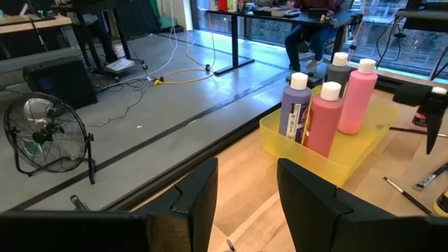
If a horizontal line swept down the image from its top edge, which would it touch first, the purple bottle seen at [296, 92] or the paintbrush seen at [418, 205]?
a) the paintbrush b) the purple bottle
b)
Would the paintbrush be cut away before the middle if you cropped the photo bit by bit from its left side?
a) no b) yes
a)
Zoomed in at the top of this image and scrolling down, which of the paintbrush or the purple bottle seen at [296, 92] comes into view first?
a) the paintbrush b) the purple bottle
b)
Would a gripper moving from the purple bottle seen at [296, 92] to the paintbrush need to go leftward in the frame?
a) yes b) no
b)
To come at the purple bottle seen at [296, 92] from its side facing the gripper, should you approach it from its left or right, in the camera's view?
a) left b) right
a)
